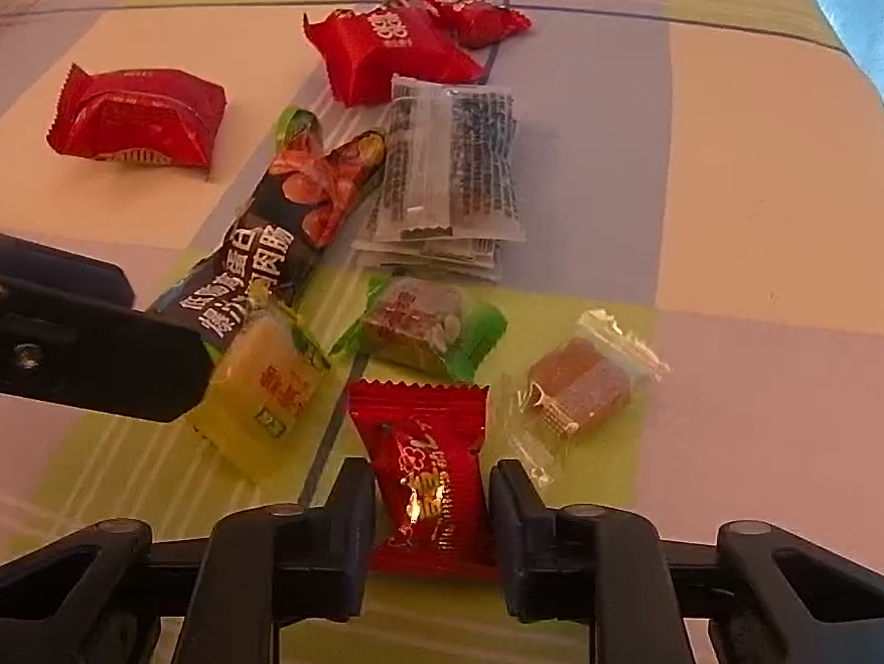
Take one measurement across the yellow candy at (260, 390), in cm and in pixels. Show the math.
Physical size ≈ 4.0 cm
Endpoints: (224, 459), (298, 322)
Size in the image = √((298 - 224)² + (459 - 322)²) = 156 px
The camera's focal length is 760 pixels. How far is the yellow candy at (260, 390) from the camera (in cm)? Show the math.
Depth = focal length · physical size / size in the image = 760 · 4.0 / 156 = 19.5 cm
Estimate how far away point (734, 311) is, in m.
0.212
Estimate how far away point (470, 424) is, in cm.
15.0
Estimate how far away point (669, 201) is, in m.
0.244
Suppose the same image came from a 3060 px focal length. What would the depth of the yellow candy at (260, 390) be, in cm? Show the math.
Depth = focal length · physical size / size in the image = 3060 · 4.0 / 156 = 78.5 cm
